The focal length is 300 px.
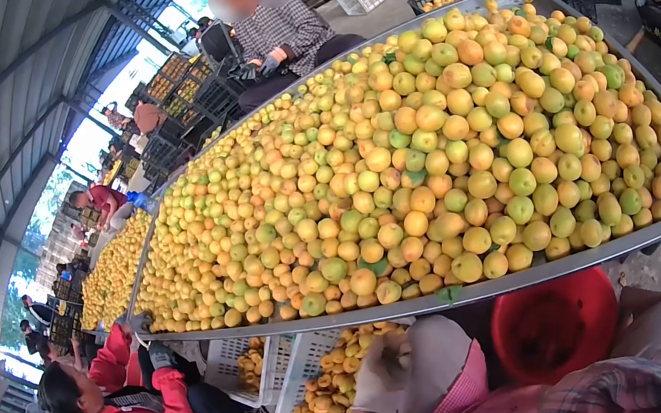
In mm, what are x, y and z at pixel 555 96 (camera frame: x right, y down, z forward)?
(390, -207, 394)

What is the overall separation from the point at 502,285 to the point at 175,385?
3.123ft

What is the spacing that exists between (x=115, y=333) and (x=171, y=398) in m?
0.433

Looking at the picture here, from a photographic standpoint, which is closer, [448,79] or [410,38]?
[448,79]

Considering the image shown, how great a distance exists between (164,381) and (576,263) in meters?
1.111

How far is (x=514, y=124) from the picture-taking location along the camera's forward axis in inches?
17.25

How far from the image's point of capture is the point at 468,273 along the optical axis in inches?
16.80

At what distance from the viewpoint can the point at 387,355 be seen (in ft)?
1.450

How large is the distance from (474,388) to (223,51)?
3356 millimetres

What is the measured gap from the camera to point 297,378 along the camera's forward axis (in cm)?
77.1

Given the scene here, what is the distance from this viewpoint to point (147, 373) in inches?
37.71

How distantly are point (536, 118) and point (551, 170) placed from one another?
101 millimetres

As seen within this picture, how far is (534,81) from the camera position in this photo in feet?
1.281

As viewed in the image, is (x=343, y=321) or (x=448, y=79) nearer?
(x=448, y=79)

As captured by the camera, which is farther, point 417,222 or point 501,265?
point 417,222

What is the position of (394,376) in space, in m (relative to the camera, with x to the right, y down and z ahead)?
(0.097, 0.262, 0.403)

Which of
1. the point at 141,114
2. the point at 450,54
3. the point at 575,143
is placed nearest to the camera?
the point at 575,143

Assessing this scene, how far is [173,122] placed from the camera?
2726 mm

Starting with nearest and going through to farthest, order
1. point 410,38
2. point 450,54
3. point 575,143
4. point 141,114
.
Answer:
1. point 575,143
2. point 450,54
3. point 410,38
4. point 141,114

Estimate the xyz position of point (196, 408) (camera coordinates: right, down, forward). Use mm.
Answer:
(-432, 615, 714)

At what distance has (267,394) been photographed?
31.20 inches

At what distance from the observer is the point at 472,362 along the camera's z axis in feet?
1.431

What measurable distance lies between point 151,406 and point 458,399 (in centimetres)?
101.0
